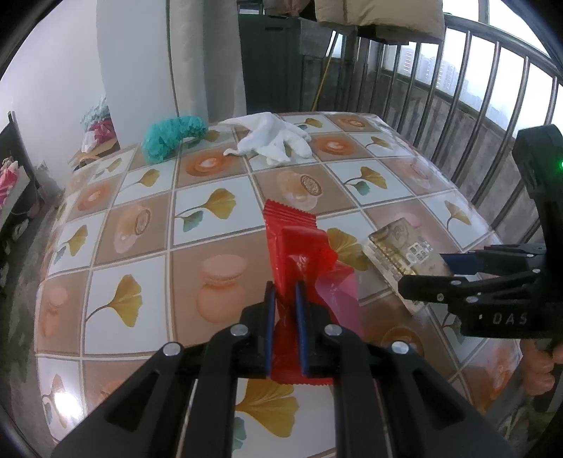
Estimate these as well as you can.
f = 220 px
Point to a crumpled red wrapper, then give the depth in millimeters.
(299, 246), 120 millimetres
Give a pixel on a teal crumpled cloth, and its distance along the optical axis in millimeters.
(173, 134), 273 millimetres
Range to the spot at pixel (363, 280)? [millimeters] Digits only.
167
Distance from the spot at pixel (414, 233) to the spot at pixel (147, 191)? [millimeters] Digits only.
307
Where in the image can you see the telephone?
Not in view
